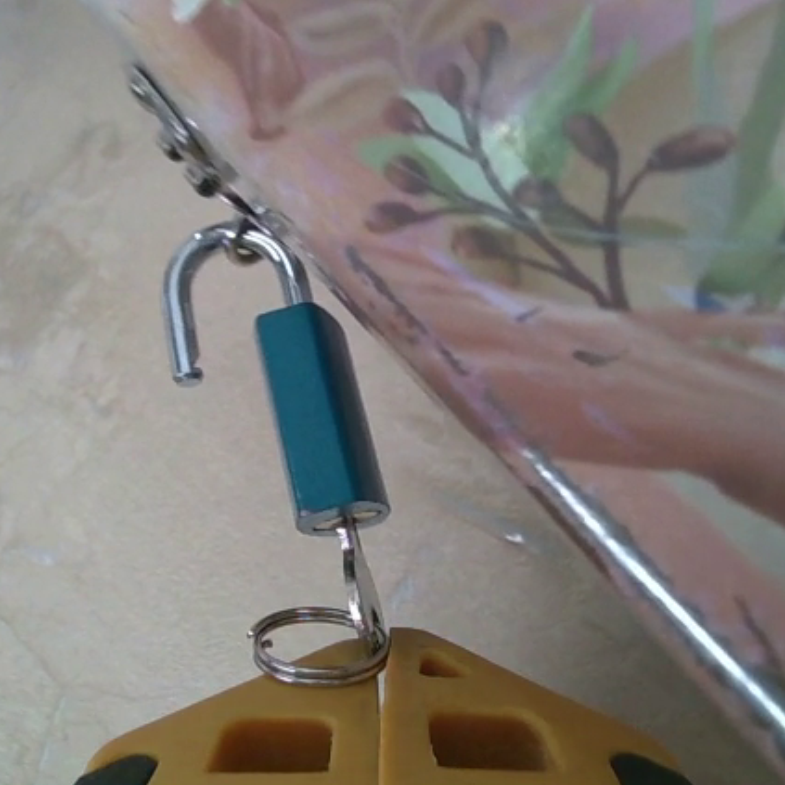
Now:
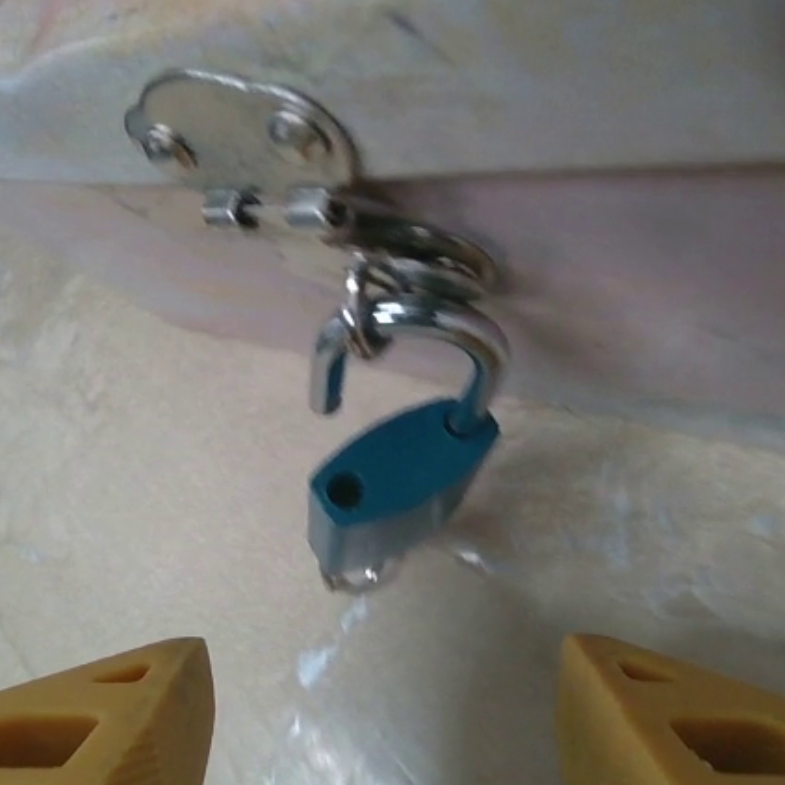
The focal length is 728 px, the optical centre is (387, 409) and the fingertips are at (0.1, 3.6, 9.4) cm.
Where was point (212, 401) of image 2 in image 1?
[239, 404]
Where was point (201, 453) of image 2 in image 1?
[230, 453]
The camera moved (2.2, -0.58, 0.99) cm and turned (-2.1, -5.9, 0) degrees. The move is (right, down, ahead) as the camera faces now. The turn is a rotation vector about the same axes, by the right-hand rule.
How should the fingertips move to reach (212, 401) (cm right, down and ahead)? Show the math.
Same point in image 1: (239, 404)
Lens distortion: small
Corrected for the turn = (239, 404) rotated by (2.1, 5.9, 0) degrees = (316, 378)
Parallax in x = 316 - 212 = 104 px
Pixels from centre = 316 - 387 = -71 px
Depth = (focal length * move right - pixels from centre * move ahead) / parallax = (728 * 2.2 - (-71) * 0.99) / 104 = (1601.6 - (-70.29)) / 104 = 1671.89 / 104 = 16.1 cm
Right of the camera = (x - centre x) * depth / focal length = (212 - 387) * 16.1 / 728 = -3.9 cm
Down from the camera = (y - centre y) * depth / focal length = (401 - 409) * 16.1 / 728 = -0.2 cm
From the fingertips = (right, down, depth) - fingertips = (-3.9, -0.2, 16.1) - (0.1, 3.6, 9.4) = (-4.0, -3.8, 6.7) cm
Between the fingers? no
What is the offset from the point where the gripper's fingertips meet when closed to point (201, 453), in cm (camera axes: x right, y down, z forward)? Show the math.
Same point in image 1: (230, 453)
Lens distortion: small
Corrected for the turn = (230, 453) rotated by (2.1, 5.9, 0) degrees = (307, 426)
Parallax in x = 307 - 201 = 106 px
Pixels from centre = 307 - 387 = -80 px
Depth = (focal length * move right - pixels from centre * move ahead) / parallax = (728 * 2.2 - (-80) * 0.99) / 106 = (1601.6 - (-79.2)) / 106 = 1680.8 / 106 = 15.9 cm
Right of the camera = (x - centre x) * depth / focal length = (201 - 387) * 15.9 / 728 = -4.1 cm
Down from the camera = (y - centre y) * depth / focal length = (453 - 409) * 15.9 / 728 = 1.0 cm
From the fingertips = (right, down, depth) - fingertips = (-4.1, 1.0, 15.9) - (0.1, 3.6, 9.4) = (-4.2, -2.6, 6.5) cm
Between the fingers? no
